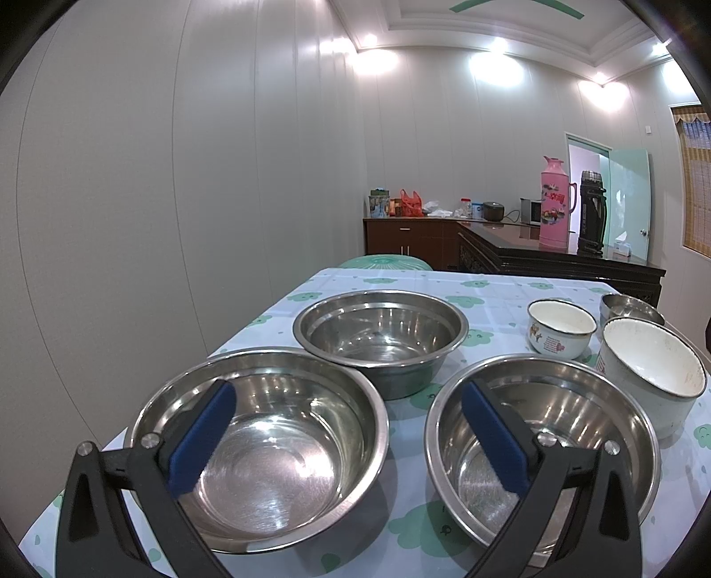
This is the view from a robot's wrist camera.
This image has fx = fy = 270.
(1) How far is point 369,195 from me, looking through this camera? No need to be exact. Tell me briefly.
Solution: The z-distance from the camera to point 369,195 is 9 ft.
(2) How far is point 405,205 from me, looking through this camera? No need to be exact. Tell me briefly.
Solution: The z-distance from the camera to point 405,205 is 9 ft.
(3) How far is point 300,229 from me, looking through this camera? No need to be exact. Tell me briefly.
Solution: The z-distance from the camera to point 300,229 is 4 ft.
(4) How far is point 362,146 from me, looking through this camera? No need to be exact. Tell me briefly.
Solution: The z-distance from the camera to point 362,146 is 8 ft.
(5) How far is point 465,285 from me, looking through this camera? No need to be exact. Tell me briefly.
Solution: The z-distance from the camera to point 465,285 is 2 ft.
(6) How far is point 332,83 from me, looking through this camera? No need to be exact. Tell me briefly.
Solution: The z-distance from the camera to point 332,83 is 5 ft.
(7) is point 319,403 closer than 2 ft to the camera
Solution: yes
